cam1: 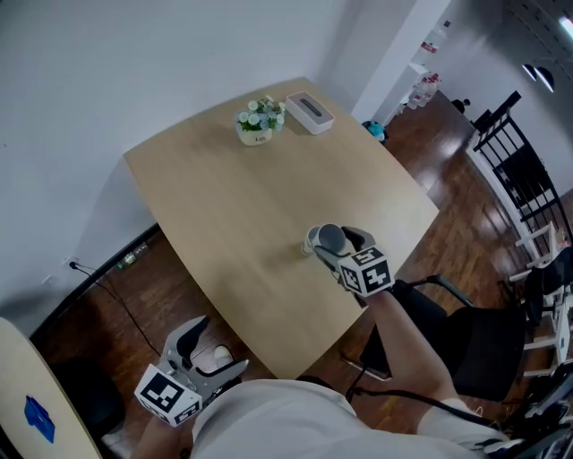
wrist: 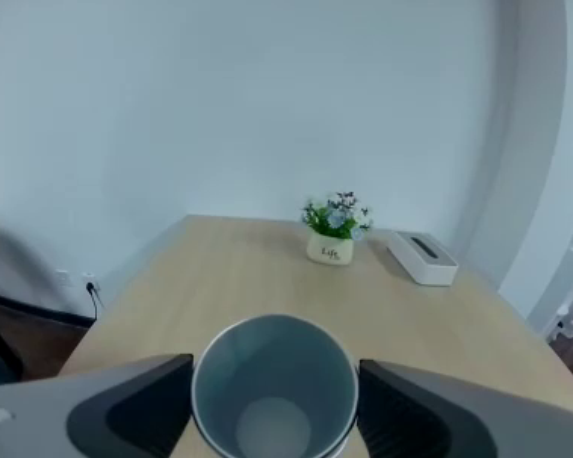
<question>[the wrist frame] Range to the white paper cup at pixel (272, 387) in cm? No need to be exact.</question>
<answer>Roughly 10 cm.</answer>
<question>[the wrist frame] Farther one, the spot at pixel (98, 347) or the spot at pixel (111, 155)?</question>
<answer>The spot at pixel (111, 155).</answer>
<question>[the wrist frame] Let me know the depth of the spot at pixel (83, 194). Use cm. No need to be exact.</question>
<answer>Roughly 73 cm.</answer>
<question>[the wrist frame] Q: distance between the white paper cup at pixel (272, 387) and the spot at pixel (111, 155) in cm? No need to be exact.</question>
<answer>Roughly 94 cm.</answer>
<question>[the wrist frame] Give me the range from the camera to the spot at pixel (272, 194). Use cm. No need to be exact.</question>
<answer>Roughly 78 cm.</answer>
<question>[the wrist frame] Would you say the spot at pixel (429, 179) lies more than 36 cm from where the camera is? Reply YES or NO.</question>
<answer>YES.</answer>
